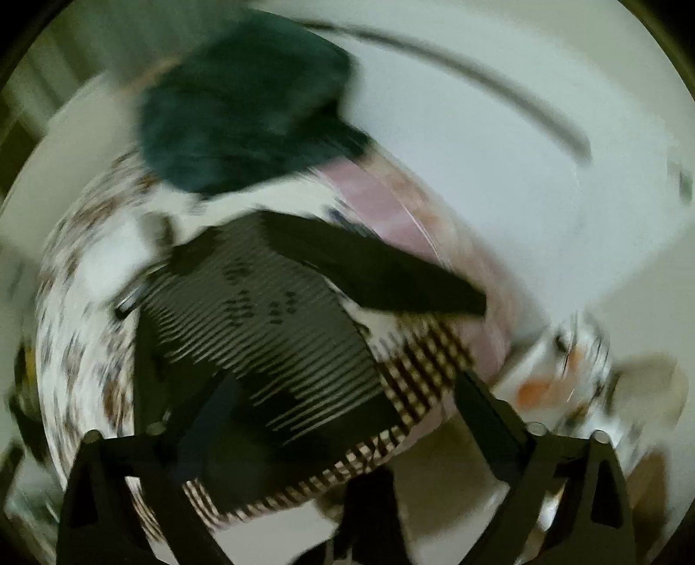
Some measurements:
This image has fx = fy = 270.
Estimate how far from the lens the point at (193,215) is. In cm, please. around 57.3 cm
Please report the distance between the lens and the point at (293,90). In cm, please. around 50.7 cm
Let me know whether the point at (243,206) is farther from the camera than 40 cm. yes
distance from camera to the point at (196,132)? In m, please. around 0.517 m
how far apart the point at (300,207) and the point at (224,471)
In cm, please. around 55.4 cm
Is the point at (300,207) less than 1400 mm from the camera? yes
